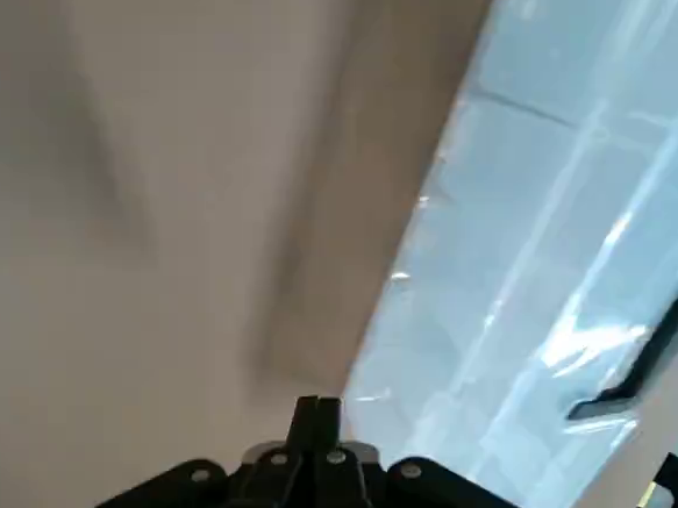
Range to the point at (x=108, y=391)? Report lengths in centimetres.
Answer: 26.8 centimetres.
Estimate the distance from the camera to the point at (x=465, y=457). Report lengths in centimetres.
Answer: 23.1 centimetres.
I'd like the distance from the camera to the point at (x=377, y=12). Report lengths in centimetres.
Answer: 20.8 centimetres.
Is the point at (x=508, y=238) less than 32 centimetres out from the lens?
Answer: Yes.
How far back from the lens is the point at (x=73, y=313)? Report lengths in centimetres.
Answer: 23.8 centimetres.
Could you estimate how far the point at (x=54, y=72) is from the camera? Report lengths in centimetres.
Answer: 18.5 centimetres.
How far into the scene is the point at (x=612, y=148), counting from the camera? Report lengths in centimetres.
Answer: 15.6 centimetres.
